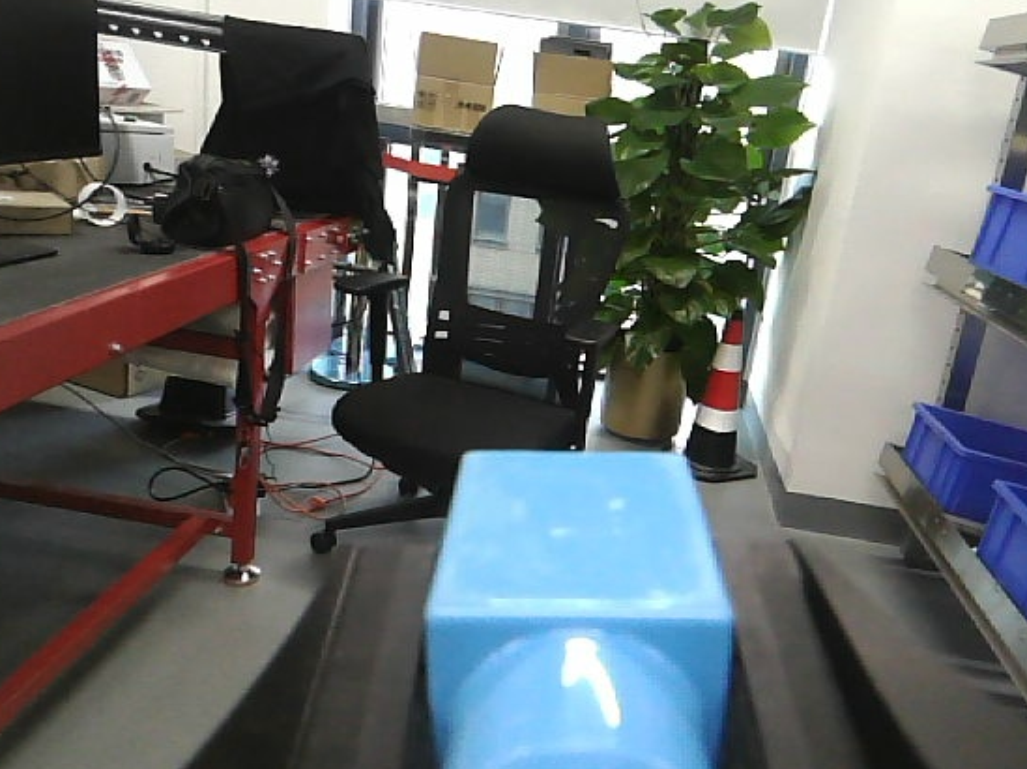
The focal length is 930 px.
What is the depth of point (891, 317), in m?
2.36
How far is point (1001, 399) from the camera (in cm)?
239.4
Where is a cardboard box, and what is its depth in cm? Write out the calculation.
Position in the image: (455, 66)
Edge pixels: (449, 129), (460, 38)
Size in the image = √((460 − 449)² + (129 − 38)²) = 92 px
Actual size ≈ 26.9 cm
Distance from the camera = focal length × actual size ÷ size in the image = 930 × 26.9 ÷ 92 = 271.9 cm
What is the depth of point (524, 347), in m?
2.25
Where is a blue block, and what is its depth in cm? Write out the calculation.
Position in the image: (580, 612)
Edge pixels: (427, 644), (730, 644)
Size in the image = 730 − 427 = 303 px
Actual size ≈ 2.7 cm
Distance from the camera = focal length × actual size ÷ size in the image = 930 × 2.7 ÷ 303 = 8.3 cm
